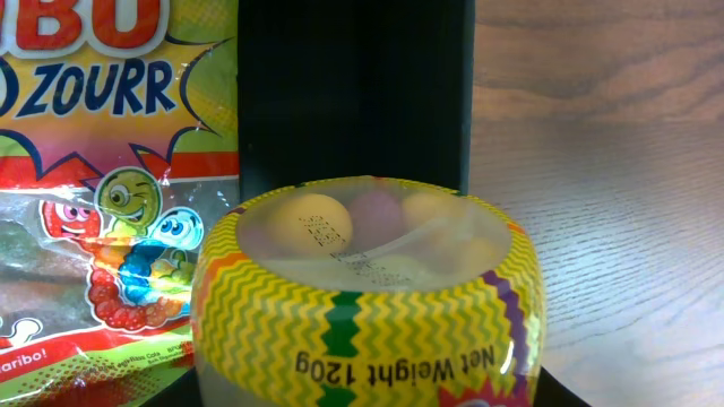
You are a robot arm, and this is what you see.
Operator: Find the left/right offset of the packet near [119, 145] relative to the tips of the gripper. Use millimeters.
Robot: 69 mm to the left
Operator: Does pointing the jaws straight at the packet near [119, 145] require an upward or a downward shift in the gripper camera image?
Robot: up
Operator: From the tips of the fingers, how far forward along the approach axis is the packet near [119, 145]? Use millimeters.
Robot: 30 mm
